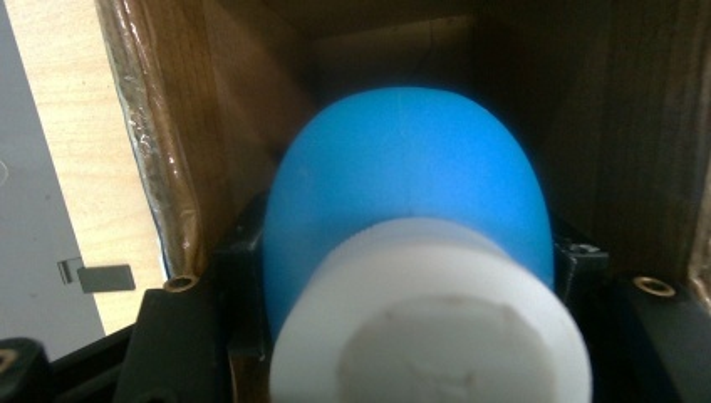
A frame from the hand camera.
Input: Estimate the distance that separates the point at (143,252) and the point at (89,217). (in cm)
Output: 4.8 cm.
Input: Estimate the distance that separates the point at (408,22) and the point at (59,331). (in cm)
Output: 139.4 cm.
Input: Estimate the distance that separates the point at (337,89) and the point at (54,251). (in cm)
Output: 120.1 cm.
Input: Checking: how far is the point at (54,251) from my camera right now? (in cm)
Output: 103.8 cm.
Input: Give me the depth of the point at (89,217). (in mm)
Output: 276 mm.
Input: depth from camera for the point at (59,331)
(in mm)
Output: 1109 mm.
